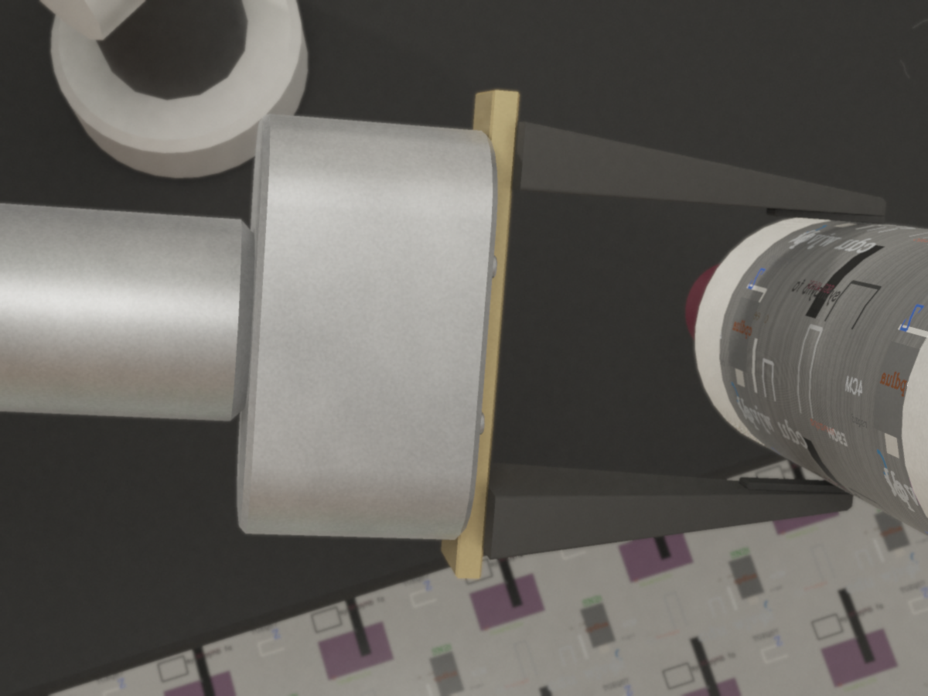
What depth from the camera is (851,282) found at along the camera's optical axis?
1.016ft

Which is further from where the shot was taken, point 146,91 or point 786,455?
point 146,91

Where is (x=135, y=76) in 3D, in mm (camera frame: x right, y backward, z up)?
(-131, -588, 109)

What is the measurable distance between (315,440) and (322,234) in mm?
43

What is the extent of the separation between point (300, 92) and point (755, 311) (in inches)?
13.15

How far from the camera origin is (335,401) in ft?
1.000

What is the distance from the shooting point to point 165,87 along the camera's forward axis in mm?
592

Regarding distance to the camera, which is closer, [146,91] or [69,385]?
[69,385]

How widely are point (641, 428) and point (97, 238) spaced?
338 millimetres

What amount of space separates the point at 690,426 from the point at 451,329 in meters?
0.313

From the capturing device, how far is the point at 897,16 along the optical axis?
2.143 ft

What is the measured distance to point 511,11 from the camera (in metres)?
0.653

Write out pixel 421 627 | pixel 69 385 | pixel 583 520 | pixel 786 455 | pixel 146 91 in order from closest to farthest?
pixel 69 385 < pixel 583 520 < pixel 786 455 < pixel 146 91 < pixel 421 627

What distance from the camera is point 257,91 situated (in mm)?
604

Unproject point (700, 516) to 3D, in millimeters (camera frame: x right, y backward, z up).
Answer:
(55, -341, -39)

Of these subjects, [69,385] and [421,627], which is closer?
[69,385]

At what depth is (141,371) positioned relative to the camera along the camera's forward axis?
0.998 feet

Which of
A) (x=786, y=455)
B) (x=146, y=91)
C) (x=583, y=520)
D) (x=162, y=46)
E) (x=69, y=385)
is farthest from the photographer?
(x=146, y=91)

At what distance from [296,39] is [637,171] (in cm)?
32.3

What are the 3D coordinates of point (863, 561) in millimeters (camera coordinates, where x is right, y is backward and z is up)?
(397, -1460, -212)

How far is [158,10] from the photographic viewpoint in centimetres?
53.4

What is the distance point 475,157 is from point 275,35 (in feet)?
1.070

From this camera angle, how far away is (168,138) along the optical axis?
0.599 m
